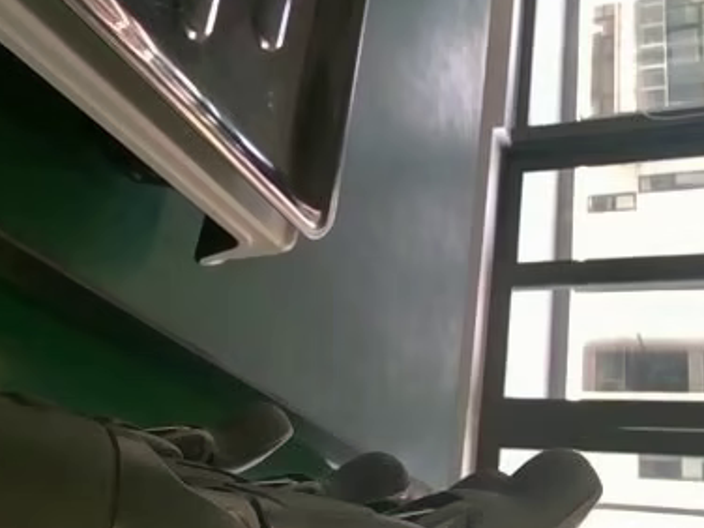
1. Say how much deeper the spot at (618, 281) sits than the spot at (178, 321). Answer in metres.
2.27 m
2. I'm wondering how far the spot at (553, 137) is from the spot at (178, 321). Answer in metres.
2.52 m
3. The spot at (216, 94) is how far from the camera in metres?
0.18 m
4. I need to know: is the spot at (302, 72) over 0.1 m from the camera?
yes
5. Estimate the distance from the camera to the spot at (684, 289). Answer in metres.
2.44 m
